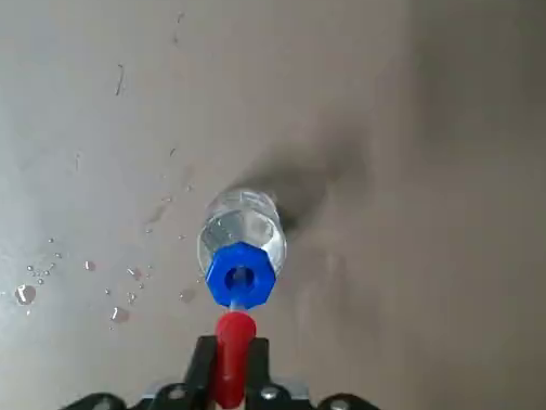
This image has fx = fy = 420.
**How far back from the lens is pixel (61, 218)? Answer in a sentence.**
The camera's distance to pixel (61, 218) comes out to 0.304 m.

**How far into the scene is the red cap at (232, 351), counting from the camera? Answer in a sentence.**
The camera's distance to the red cap at (232, 351) comes out to 0.138 m.

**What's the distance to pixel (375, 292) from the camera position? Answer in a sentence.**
Pixel (375, 292) has a depth from the camera of 0.341 m.

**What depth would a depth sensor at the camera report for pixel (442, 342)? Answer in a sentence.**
Judging by eye, pixel (442, 342) is 0.359 m from the camera.

